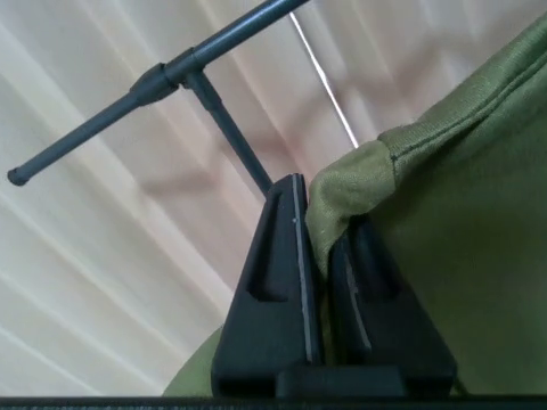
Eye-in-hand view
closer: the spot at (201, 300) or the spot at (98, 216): spot at (98, 216)
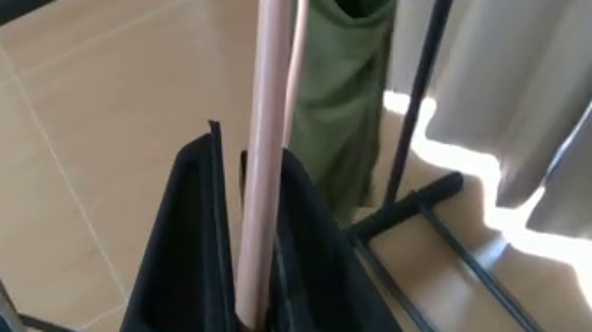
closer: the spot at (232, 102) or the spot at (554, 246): spot at (554, 246)
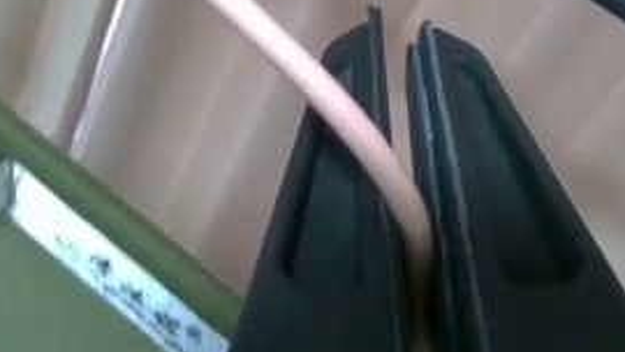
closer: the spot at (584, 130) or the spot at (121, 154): spot at (584, 130)
